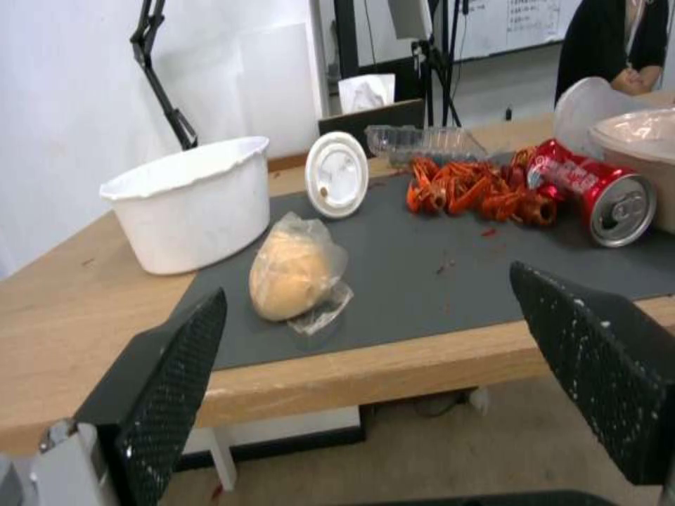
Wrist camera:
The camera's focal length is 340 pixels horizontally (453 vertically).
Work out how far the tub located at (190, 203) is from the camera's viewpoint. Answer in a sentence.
The tub located at (190, 203) has a depth from the camera of 397 mm.
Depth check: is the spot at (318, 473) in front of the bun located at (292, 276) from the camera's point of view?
no
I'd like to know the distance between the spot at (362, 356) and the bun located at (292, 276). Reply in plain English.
Straight-line distance, the spot at (362, 356) to the bun located at (292, 276): 83 mm.
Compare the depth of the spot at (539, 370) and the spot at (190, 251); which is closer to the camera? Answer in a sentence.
Out of the spot at (539, 370) and the spot at (190, 251), closest to the camera is the spot at (539, 370).
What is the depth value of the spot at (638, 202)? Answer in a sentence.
From the viewpoint of this photo, the spot at (638, 202) is 304 mm away.
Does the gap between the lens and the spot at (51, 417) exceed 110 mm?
yes
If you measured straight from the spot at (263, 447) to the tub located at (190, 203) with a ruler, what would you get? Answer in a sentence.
The straight-line distance between the spot at (263, 447) and the tub located at (190, 203) is 1075 mm.
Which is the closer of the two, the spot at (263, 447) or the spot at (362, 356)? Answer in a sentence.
Comparing the spot at (263, 447) with the spot at (362, 356), the nearer to the camera is the spot at (362, 356).
